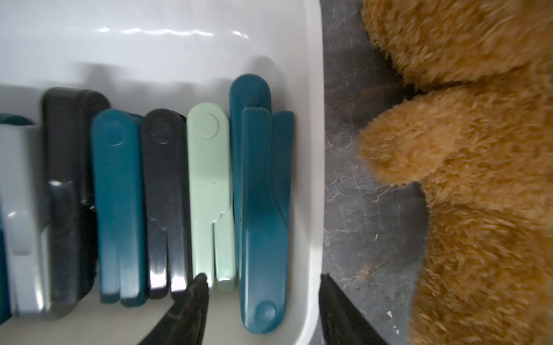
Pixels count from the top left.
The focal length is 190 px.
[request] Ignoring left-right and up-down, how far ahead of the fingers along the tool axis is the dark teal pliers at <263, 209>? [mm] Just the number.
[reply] 37
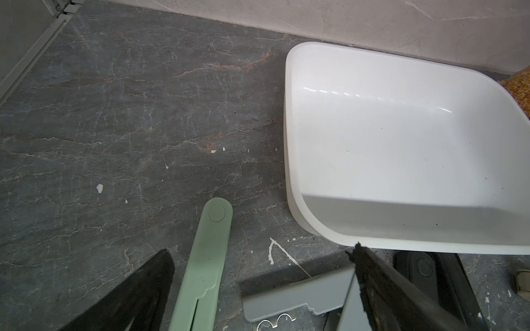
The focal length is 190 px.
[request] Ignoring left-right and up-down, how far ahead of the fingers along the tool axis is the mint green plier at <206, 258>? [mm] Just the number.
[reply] 53
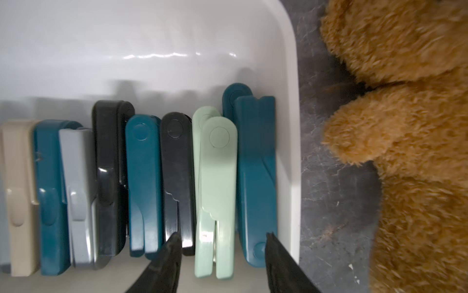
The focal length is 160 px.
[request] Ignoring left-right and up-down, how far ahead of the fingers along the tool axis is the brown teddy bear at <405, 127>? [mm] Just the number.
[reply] 69
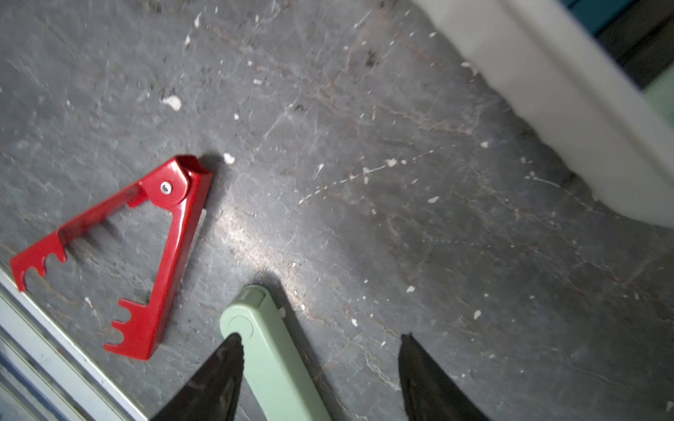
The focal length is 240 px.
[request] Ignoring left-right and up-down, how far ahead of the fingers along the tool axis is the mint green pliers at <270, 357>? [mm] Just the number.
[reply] 36
